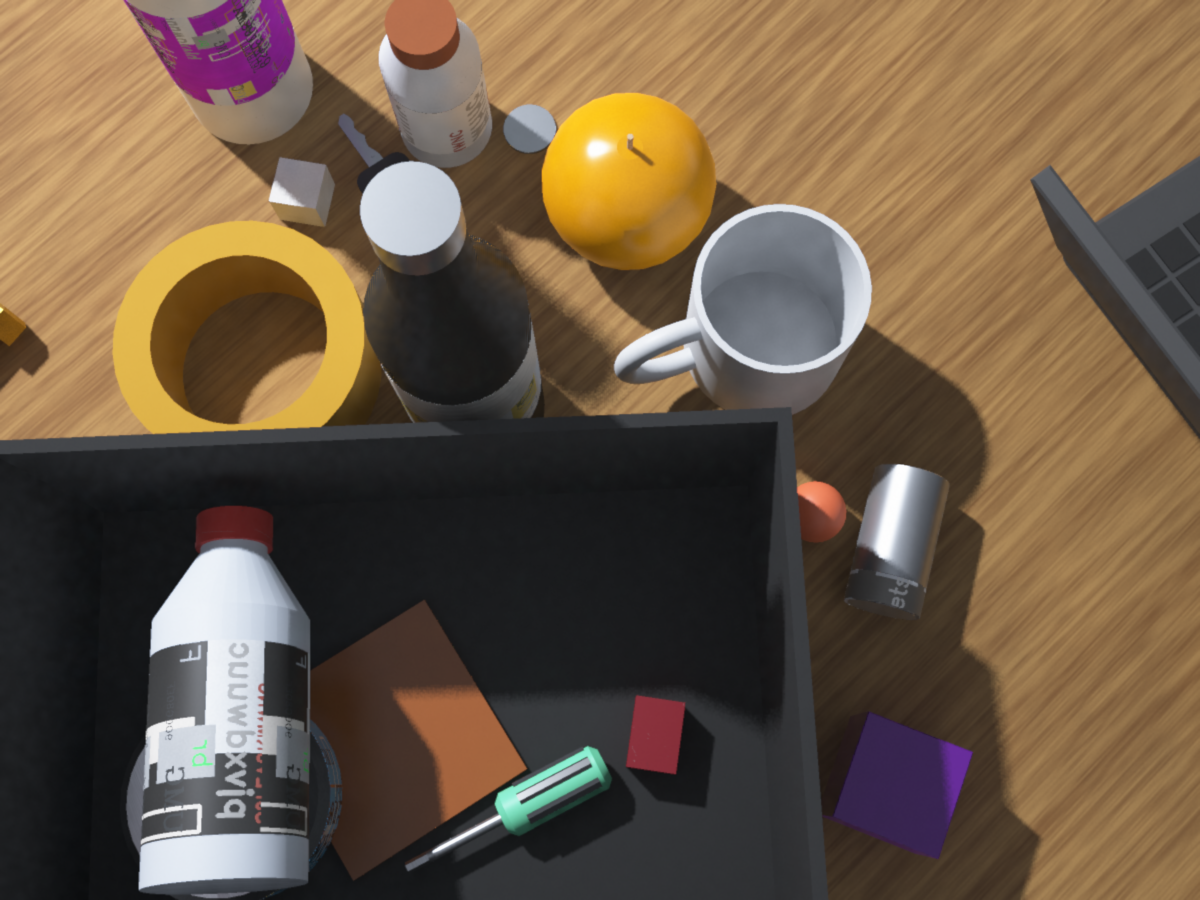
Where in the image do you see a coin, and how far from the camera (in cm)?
(529, 129), 67.5 cm

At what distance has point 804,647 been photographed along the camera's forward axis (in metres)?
0.50

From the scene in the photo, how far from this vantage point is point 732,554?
0.63 m

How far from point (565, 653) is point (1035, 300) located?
272 millimetres

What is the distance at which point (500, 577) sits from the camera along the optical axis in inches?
24.61

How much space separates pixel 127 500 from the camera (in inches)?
23.96

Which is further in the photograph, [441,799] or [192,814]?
[441,799]

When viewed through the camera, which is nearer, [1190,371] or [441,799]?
[1190,371]

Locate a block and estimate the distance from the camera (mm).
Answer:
[655, 734], 591 mm

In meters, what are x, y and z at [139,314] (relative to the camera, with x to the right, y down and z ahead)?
(-0.198, -0.058, 0.606)

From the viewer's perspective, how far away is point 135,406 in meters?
0.60

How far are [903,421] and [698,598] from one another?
0.410ft

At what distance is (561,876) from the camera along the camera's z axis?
596mm

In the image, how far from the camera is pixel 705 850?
0.60 meters

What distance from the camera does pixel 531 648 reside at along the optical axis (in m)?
0.62

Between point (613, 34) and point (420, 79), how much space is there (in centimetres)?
13.0

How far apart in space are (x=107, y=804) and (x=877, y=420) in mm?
378

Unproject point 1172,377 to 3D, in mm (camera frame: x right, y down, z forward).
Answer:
(210, -27, 517)

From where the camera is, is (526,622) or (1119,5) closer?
(526,622)
